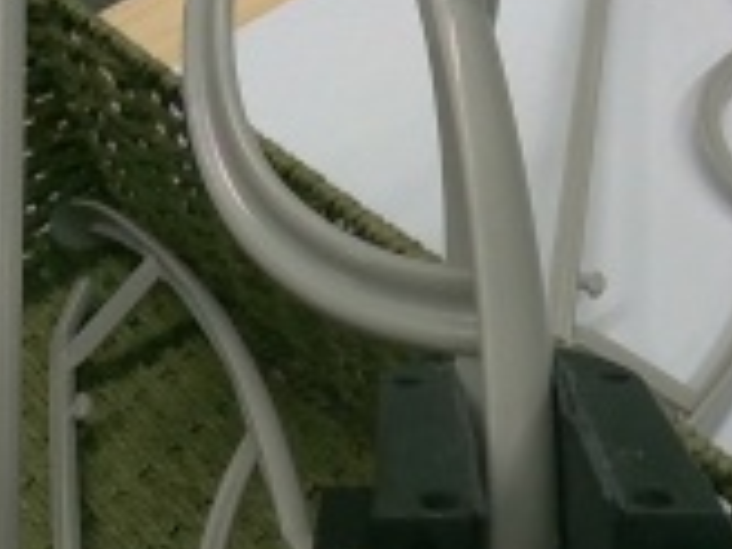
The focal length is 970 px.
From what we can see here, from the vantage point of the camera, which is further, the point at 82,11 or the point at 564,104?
the point at 564,104

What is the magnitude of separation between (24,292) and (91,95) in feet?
0.30

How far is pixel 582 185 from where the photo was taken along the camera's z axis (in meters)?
0.41

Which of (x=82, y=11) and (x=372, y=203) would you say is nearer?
(x=82, y=11)

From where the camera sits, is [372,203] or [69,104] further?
[372,203]

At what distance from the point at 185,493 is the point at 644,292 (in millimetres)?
188

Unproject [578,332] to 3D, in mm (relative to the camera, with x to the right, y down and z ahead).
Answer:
(81, 22, 362)

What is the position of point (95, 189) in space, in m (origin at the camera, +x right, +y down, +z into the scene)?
(-0.107, -0.033, 0.397)

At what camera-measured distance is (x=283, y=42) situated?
49.3 centimetres

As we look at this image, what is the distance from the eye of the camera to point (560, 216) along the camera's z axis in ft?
1.31

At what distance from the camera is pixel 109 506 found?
325mm

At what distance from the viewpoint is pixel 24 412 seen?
35.3cm

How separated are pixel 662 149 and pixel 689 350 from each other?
0.11m

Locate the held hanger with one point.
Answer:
[493,278]

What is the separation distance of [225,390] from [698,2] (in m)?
0.31

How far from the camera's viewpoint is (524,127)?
44.1 cm

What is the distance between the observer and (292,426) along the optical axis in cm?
33.8

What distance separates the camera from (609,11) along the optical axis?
49.1cm
